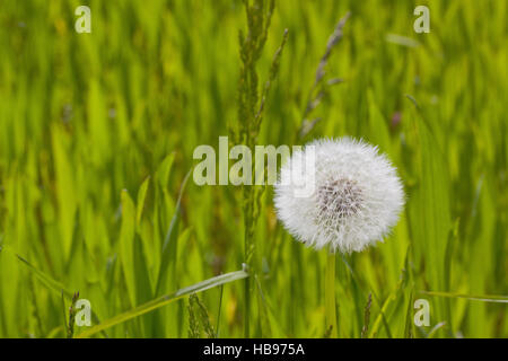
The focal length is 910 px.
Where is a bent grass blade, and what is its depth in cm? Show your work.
Position in the image: (165, 300)
Endpoints: (77, 336), (244, 271)
Apparent size = √((244 - 77)² + (336 - 271)²) = 179 px
Physical size ≈ 6.0 cm
Depth = focal length · physical size / apparent size = 910 · 6.0 / 179 = 30.5 cm
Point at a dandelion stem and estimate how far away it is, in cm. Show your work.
Position in the image: (331, 296)
Endpoints: (330, 253), (332, 337)
Apparent size = √((332 - 330)² + (337 - 253)²) = 84 px
Physical size ≈ 3.0 cm
Depth = focal length · physical size / apparent size = 910 · 3.0 / 84 = 32.5 cm
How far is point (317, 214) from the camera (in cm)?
32.2
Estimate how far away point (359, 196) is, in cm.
32.6
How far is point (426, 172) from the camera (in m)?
0.40
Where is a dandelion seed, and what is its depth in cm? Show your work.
Position in the image: (341, 196)
Endpoints: (276, 207), (401, 185)
Apparent size = √((401 - 276)² + (207 - 185)²) = 127 px
Physical size ≈ 4.5 cm
Depth = focal length · physical size / apparent size = 910 · 4.5 / 127 = 32.2 cm
